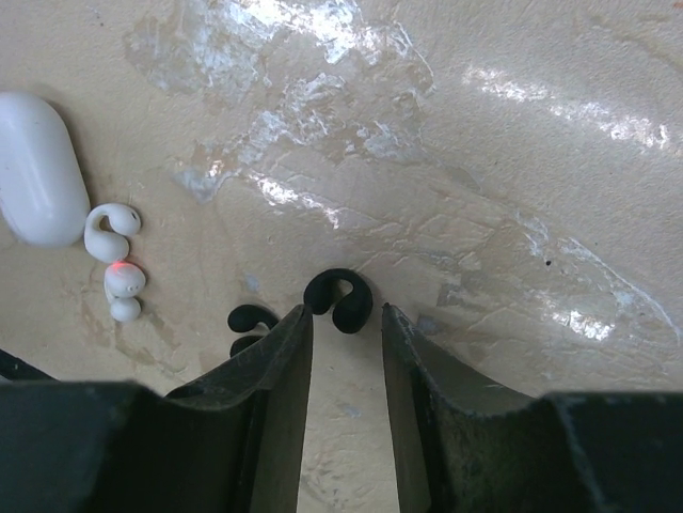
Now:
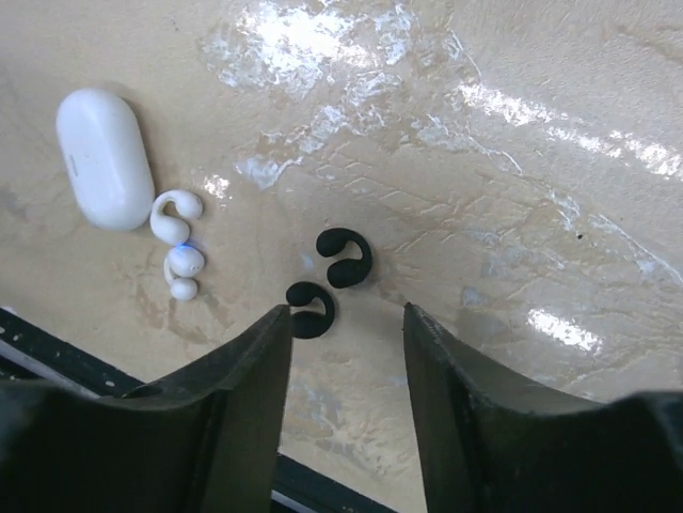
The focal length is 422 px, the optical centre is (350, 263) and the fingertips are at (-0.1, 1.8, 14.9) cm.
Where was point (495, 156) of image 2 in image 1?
[451, 170]
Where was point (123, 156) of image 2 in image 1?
[49, 168]
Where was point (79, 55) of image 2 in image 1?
[5, 53]
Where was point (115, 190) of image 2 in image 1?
[42, 205]
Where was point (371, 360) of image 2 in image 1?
[324, 390]
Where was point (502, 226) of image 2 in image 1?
[460, 248]
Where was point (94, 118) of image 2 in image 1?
[14, 126]
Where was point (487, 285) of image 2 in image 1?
[444, 314]
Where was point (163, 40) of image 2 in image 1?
[89, 36]
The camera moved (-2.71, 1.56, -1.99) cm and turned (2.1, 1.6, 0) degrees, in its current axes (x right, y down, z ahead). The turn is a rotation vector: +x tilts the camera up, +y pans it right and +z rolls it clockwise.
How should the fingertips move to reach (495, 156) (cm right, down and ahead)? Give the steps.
In image 1: (451, 170)
Lens distortion: small
With the camera's turn undone = (451, 170) rotated by (-2.1, -1.6, 0) degrees = (438, 187)
Disparity in x = 438 - 495 = -57 px
Pixels from centre = 438 - 350 = 88 px
Depth = (focal length * move right - pixels from centre * move ahead) / disparity = (422 * (-2.71) - 88 * (-1.99)) / (-57) = (-1143.62 - (-175.12)) / (-57) = -968.5 / (-57) = 17.0 cm
Right of the camera = (x - centre x) * depth / focal length = (495 - 350) * 17.0 / 422 = 5.8 cm
Down from the camera = (y - centre y) * depth / focal length = (156 - 263) * 17.0 / 422 = -4.3 cm
From the fingertips = (right, down, depth) - fingertips = (5.8, -4.3, 17.0) - (-0.1, 1.8, 14.9) = (5.9, -6.1, 2.1) cm
Would closing now pinch that exact spot? no
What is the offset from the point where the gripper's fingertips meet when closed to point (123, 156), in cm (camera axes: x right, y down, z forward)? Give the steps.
In image 1: (49, 168)
Lens distortion: small
With the camera's turn undone = (49, 168) rotated by (-2.1, -1.6, 0) degrees = (33, 182)
Disparity in x = 33 - 123 = -90 px
Pixels from centre = 33 - 350 = -317 px
Depth = (focal length * move right - pixels from centre * move ahead) / disparity = (422 * (-2.71) - (-317) * (-1.99)) / (-90) = (-1143.62 - 630.83) / (-90) = -1774.45 / (-90) = 19.7 cm
Right of the camera = (x - centre x) * depth / focal length = (123 - 350) * 19.7 / 422 = -10.6 cm
Down from the camera = (y - centre y) * depth / focal length = (156 - 263) * 19.7 / 422 = -5.0 cm
From the fingertips = (right, down, depth) - fingertips = (-10.6, -5.0, 19.7) - (-0.1, 1.8, 14.9) = (-10.5, -6.8, 4.8) cm
Would closing now pinch that exact spot? no
